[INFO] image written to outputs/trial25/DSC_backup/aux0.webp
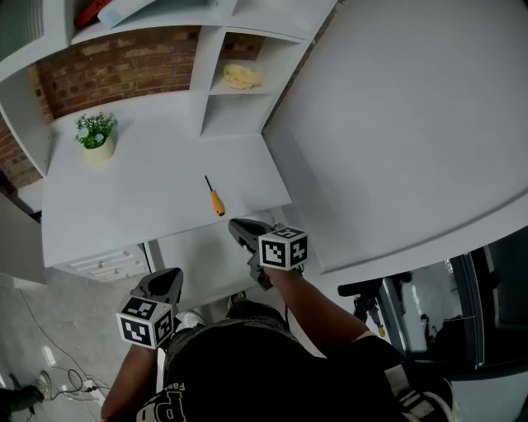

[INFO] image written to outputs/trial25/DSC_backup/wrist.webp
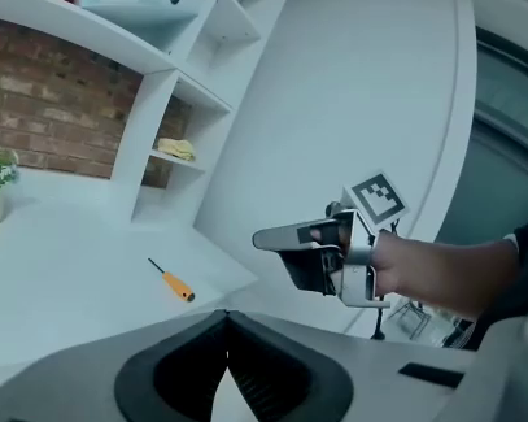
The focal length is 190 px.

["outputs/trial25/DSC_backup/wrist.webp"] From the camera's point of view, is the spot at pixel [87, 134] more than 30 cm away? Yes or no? yes
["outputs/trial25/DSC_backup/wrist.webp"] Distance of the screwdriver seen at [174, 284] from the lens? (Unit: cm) 38.9
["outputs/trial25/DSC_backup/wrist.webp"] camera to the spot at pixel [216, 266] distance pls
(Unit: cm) 58.9
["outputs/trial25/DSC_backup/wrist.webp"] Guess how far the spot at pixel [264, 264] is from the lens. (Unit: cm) 97.8
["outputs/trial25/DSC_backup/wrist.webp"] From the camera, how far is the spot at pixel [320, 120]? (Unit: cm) 88.7
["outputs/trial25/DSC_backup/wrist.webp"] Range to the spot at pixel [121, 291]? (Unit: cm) 30.5
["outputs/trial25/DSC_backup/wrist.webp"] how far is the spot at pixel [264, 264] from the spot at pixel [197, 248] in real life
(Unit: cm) 43.4
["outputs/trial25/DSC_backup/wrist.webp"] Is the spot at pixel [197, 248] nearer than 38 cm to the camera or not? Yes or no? no
